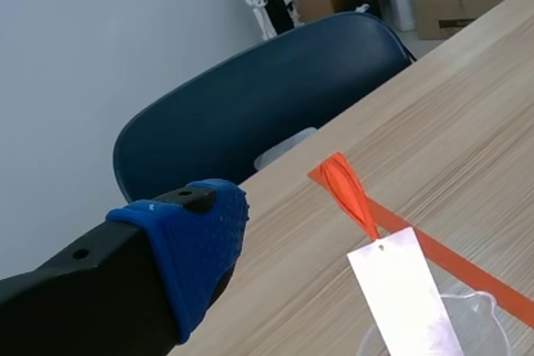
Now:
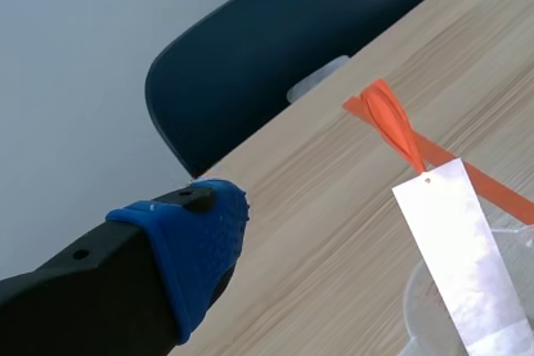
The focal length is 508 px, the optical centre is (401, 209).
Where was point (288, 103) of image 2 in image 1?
[255, 170]
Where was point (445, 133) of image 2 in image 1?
[404, 203]
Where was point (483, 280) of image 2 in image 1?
[433, 344]
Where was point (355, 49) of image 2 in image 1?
[323, 121]
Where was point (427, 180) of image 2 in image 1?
[381, 247]
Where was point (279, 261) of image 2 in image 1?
[237, 325]
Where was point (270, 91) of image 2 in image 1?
[238, 159]
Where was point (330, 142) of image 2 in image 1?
[293, 208]
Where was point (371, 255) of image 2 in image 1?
[328, 319]
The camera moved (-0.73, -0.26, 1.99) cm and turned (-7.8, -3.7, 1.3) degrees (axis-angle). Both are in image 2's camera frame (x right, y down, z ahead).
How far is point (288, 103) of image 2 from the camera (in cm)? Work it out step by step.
Same point in image 1: (255, 170)
Lens distortion: small
With the camera's turn undone = (255, 170) rotated by (7.8, 3.7, -1.3) degrees = (286, 103)
Shift in x = 286 − 288 = -2 px, too small to triangulate
Depth ≈ 73.6 cm
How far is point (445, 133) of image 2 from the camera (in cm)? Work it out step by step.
Same point in image 1: (404, 203)
Lens distortion: small
With the camera's turn undone = (404, 203) rotated by (7.8, 3.7, -1.3) degrees = (436, 133)
Shift in x = 436 − 445 = -9 px, too small to triangulate
Depth ≈ 50.3 cm
